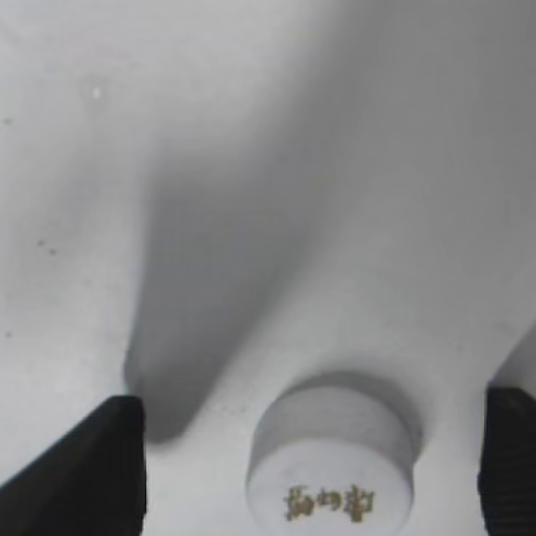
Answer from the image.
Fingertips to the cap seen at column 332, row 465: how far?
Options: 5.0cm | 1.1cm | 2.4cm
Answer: 1.1cm
